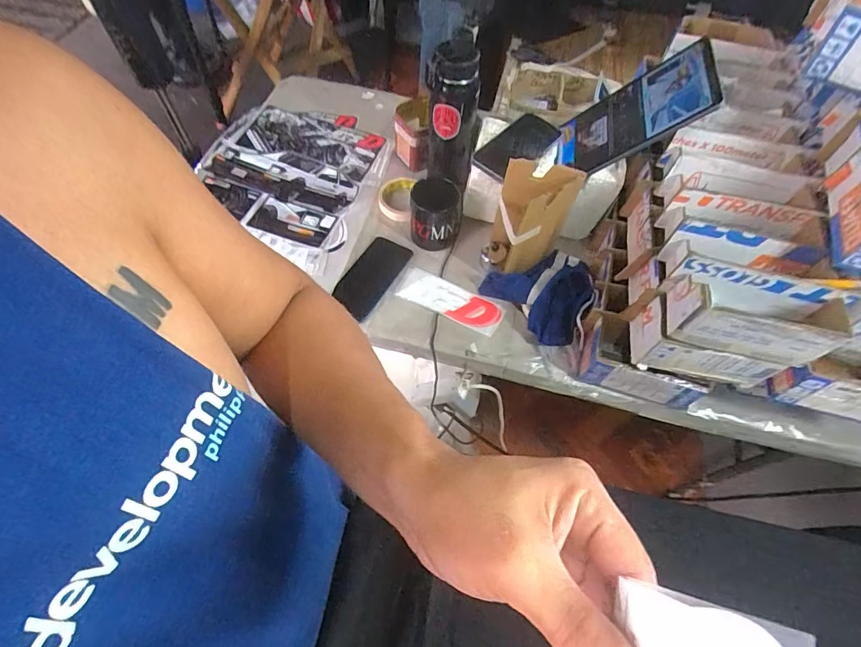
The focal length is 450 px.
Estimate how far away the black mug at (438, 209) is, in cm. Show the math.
Opposite edges: (435, 177), (435, 251)
True span ≈ 13.1 cm
Apparent span = 251 − 177 = 74 px
Distance from the camera = focal length × true span ÷ apparent span = 450 × 13.1 ÷ 74 = 79.7 cm
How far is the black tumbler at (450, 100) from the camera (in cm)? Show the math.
Opposite edges: (463, 28), (459, 189)
True span ≈ 27.9 cm
Apparent span = √((463 − 459)² + (189 − 28)²) = 161 px
Distance from the camera = focal length × true span ÷ apparent span = 450 × 27.9 ÷ 161 = 78.0 cm
